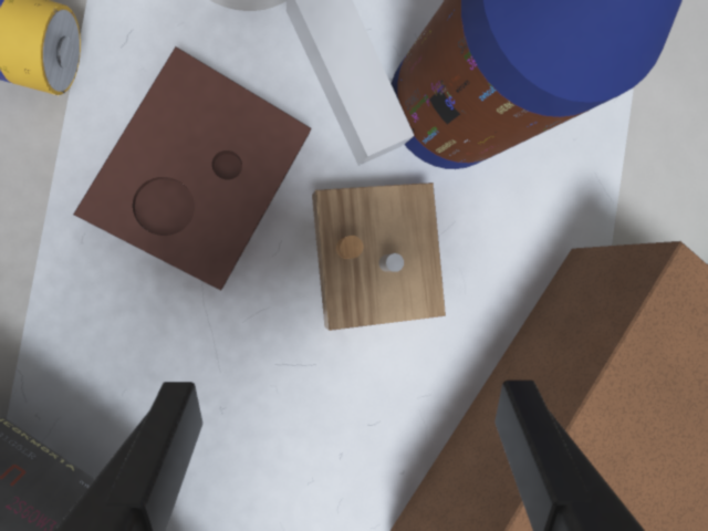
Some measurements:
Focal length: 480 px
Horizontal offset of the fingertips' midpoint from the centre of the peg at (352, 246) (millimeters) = 47
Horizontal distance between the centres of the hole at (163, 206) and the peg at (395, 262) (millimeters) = 97
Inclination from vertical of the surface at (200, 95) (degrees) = 90
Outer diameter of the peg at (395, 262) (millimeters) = 8
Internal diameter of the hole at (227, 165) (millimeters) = 13
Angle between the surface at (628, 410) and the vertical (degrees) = 90
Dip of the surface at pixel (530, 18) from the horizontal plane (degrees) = 56
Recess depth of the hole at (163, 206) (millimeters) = 4
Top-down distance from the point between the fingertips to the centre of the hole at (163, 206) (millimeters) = 87
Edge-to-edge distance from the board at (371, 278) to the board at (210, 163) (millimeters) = 14
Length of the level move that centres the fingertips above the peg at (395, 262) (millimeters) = 50
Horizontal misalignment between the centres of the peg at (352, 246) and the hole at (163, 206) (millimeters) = 78
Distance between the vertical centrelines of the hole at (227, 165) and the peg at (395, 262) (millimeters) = 81
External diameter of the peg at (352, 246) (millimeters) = 9
